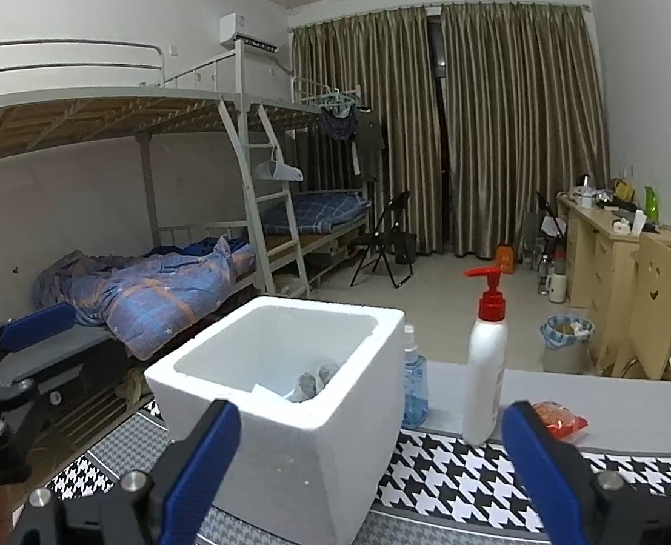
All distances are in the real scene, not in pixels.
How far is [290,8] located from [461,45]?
212.2 centimetres

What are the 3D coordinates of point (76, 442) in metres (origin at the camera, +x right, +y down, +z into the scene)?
(-1.184, 0.713, 1.234)

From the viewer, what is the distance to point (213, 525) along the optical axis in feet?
0.94

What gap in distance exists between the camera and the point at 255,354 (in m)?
0.39

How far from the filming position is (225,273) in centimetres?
167.9

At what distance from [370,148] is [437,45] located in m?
1.39

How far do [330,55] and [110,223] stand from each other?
2.94 m

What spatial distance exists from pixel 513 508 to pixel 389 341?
0.672 ft

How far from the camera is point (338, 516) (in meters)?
0.23

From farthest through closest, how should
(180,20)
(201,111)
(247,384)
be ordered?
1. (180,20)
2. (201,111)
3. (247,384)

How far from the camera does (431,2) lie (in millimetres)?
3059

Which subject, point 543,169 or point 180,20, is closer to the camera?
point 180,20

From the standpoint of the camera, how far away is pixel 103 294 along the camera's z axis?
1428 millimetres

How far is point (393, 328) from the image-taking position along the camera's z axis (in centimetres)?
31.4

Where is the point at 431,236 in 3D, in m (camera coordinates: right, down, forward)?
(0.998, -0.383, 3.808)

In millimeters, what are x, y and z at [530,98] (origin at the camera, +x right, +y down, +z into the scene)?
(1832, -1745, 2977)

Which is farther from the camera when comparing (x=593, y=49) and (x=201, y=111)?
(x=593, y=49)

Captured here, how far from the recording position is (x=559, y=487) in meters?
0.07

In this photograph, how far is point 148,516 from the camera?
0.06 meters

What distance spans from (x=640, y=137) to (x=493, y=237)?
1866mm

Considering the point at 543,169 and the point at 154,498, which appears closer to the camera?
the point at 154,498

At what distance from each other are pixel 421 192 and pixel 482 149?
78.6 centimetres

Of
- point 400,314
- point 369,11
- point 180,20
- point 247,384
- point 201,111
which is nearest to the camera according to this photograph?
point 400,314
